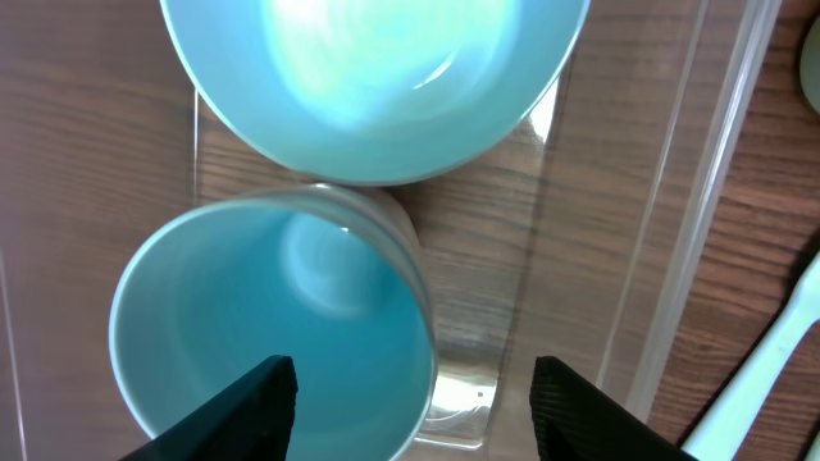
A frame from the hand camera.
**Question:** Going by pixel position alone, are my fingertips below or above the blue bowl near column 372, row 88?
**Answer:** Below

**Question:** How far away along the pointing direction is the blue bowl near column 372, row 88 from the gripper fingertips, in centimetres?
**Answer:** 9.8 centimetres

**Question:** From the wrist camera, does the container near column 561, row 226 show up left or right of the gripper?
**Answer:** Right

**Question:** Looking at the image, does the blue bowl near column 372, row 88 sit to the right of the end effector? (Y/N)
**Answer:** N

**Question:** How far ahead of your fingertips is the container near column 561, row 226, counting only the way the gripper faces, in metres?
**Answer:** 0.098 metres

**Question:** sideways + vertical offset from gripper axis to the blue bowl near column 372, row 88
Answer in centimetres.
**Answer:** 1.4 centimetres to the left; 5.3 centimetres up

